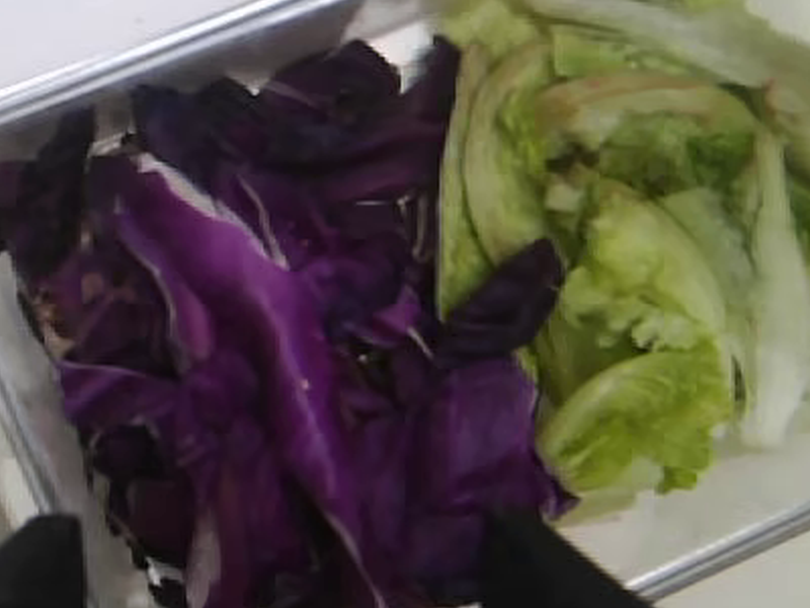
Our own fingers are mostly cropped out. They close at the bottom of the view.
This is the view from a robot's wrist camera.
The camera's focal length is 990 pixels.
<question>Along the gripper's pointing direction, would the cabbage @ (x=278, y=402) lie beyond a 0.15 metres advance? Answer yes or no.</question>
<answer>no</answer>
